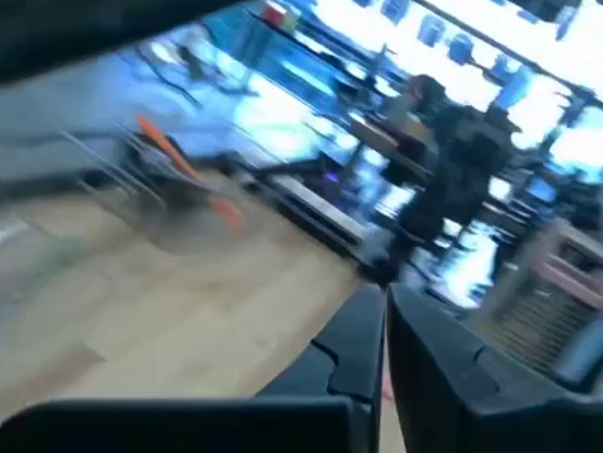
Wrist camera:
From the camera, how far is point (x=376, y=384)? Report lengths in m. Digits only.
0.064
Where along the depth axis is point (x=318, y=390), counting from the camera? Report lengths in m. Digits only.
0.061
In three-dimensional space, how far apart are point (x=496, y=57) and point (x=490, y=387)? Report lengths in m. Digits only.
4.589
